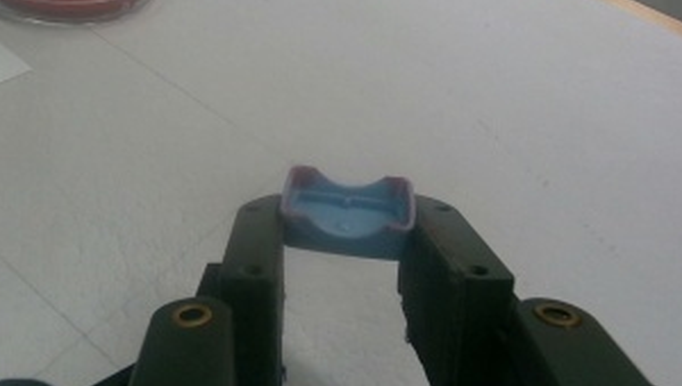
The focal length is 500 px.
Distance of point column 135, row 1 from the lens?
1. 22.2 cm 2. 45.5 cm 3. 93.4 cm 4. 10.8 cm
1. 22.2 cm
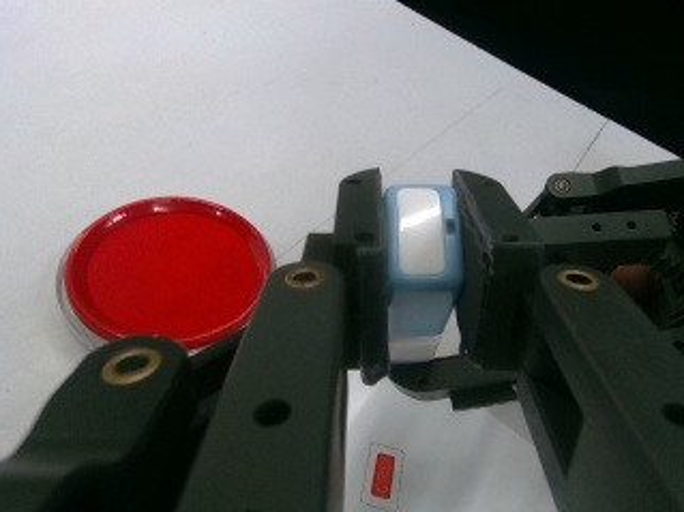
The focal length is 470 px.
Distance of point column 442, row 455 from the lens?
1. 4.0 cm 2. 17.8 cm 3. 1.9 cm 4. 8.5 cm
2. 17.8 cm
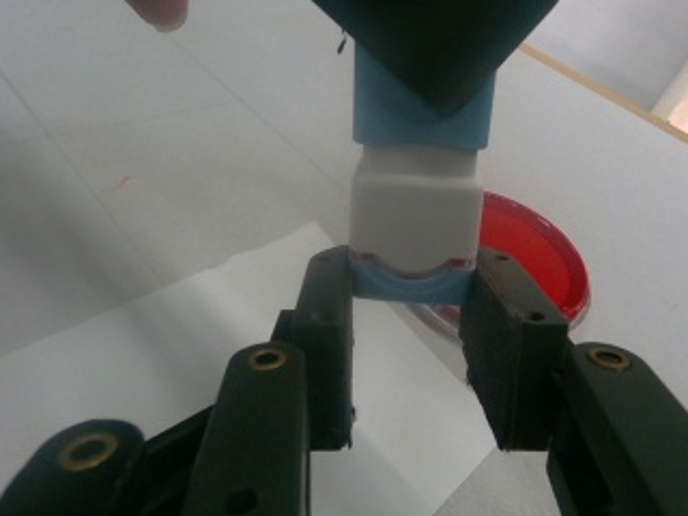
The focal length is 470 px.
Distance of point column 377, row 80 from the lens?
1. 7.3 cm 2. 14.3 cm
1. 7.3 cm
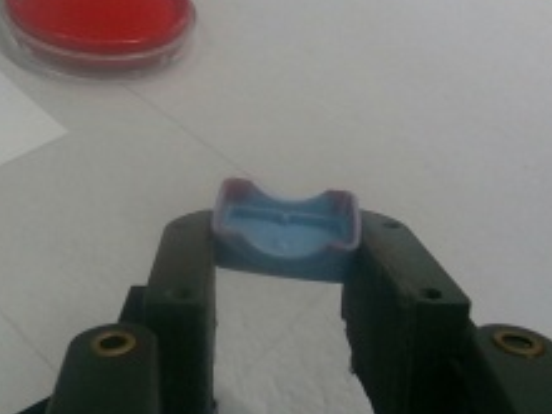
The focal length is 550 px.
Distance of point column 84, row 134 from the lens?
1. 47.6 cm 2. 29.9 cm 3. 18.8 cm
3. 18.8 cm
